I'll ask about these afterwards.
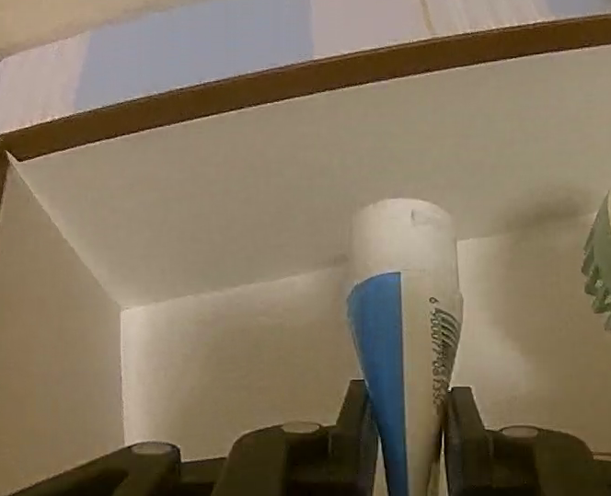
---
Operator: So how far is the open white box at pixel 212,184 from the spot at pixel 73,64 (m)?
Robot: 0.233 m
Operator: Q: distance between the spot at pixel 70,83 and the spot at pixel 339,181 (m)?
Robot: 0.240 m
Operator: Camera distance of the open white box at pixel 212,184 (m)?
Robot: 0.245 m
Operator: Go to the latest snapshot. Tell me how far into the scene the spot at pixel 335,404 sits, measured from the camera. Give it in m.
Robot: 0.272 m
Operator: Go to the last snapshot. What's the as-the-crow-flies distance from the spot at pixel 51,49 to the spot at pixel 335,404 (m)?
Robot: 0.317 m
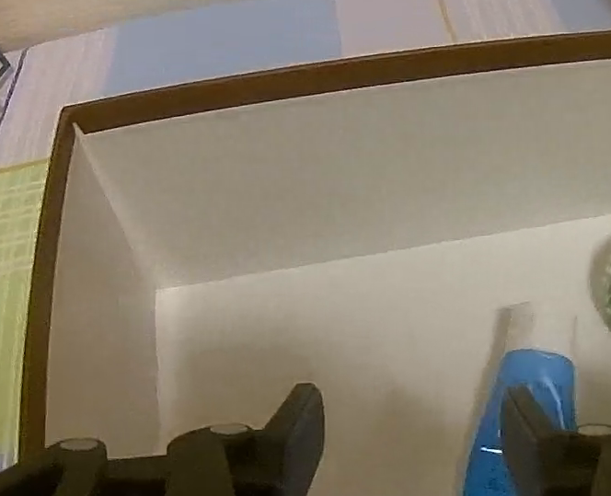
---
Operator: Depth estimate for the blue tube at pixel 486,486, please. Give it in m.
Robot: 0.242 m
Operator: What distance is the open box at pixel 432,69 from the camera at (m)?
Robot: 0.231 m
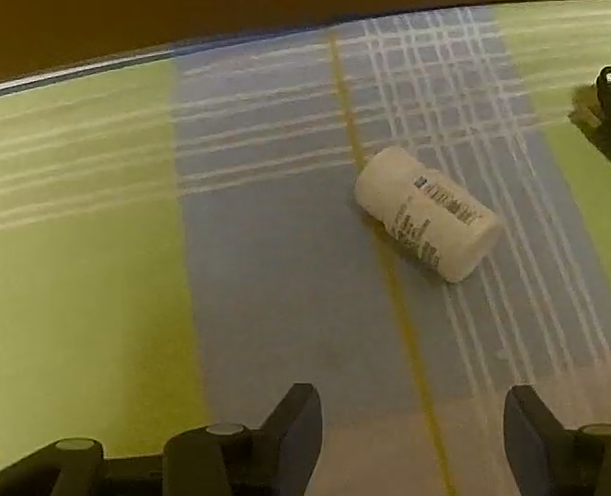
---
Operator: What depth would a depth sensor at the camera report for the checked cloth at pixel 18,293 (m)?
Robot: 0.246 m
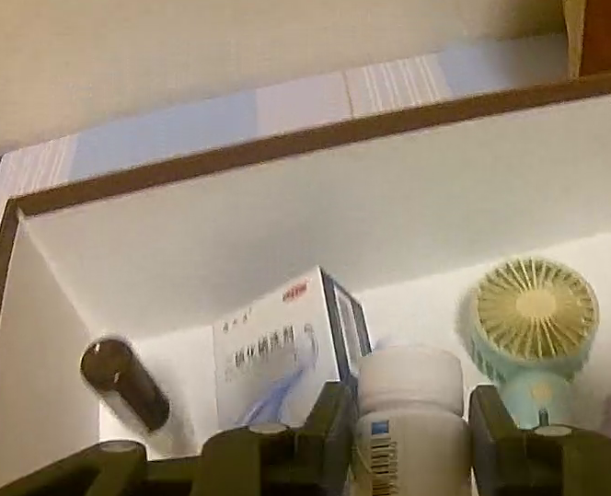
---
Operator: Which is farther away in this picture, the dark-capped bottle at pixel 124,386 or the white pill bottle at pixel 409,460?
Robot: the dark-capped bottle
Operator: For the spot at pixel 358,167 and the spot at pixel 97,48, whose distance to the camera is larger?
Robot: the spot at pixel 97,48
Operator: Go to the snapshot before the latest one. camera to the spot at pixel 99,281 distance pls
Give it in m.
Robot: 0.246 m
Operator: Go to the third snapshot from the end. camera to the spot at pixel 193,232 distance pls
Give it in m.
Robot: 0.291 m
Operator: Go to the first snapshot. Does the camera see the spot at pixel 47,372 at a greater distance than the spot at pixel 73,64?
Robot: no
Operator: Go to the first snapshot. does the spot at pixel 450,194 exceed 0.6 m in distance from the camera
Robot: no
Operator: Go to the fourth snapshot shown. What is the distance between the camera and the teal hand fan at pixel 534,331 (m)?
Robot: 0.310 m
